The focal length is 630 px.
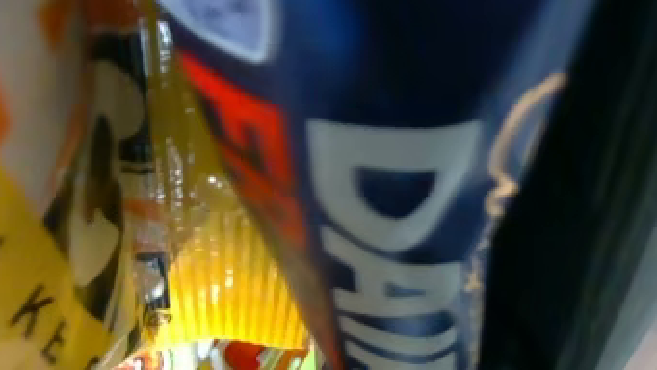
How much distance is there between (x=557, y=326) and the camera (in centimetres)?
8.1

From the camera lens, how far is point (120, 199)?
79 millimetres

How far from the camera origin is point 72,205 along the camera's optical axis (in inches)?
2.54

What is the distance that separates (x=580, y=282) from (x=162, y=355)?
0.231 feet

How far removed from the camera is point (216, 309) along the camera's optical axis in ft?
0.301

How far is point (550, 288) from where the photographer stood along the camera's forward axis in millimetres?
78

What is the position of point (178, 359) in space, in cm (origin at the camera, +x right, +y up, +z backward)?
(-2.5, -2.9, -10.9)

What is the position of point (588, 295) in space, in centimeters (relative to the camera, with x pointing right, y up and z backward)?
(3.2, -1.4, -7.3)

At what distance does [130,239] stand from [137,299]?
1.1 cm

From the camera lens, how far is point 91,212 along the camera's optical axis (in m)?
0.069

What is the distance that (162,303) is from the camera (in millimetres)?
89

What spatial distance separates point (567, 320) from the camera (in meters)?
0.079

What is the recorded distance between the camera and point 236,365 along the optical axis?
114 millimetres

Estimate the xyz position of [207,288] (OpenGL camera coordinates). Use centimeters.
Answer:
(-1.6, -1.4, -8.8)
